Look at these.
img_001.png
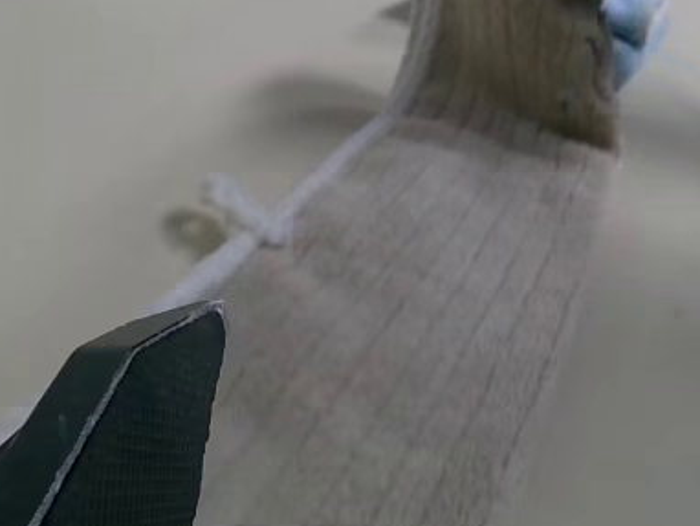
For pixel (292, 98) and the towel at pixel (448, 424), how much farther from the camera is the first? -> about 15.7 cm
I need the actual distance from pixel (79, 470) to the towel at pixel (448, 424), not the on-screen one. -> about 13.7 cm
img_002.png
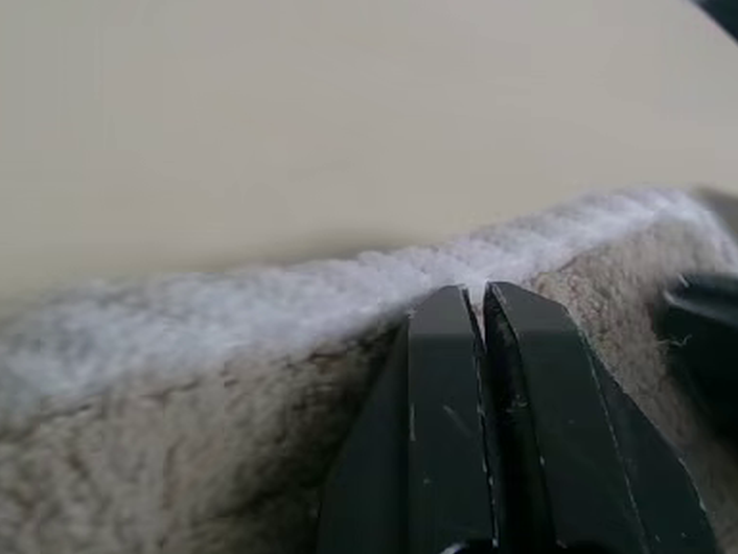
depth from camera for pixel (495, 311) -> about 8.8 cm
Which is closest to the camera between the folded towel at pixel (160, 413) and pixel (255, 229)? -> the folded towel at pixel (160, 413)
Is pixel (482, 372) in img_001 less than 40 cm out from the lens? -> yes
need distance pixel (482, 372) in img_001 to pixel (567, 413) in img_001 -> about 2.6 cm
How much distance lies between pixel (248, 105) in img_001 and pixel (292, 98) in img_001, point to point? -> about 2.4 cm
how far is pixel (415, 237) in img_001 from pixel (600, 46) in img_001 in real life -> about 14.5 cm
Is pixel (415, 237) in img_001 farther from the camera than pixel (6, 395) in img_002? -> yes
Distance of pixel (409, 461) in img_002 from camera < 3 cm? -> no
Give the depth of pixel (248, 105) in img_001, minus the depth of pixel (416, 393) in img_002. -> 26.3 cm
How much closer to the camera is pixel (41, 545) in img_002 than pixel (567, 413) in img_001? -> 13.7 cm
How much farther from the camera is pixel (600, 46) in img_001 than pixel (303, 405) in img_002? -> 23.9 cm
